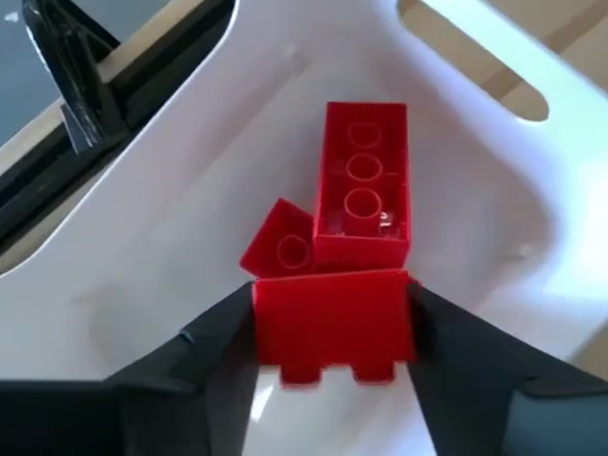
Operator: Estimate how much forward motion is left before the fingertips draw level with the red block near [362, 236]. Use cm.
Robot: Around 3.0 cm
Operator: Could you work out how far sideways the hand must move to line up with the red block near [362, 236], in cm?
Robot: 1.1 cm to the right
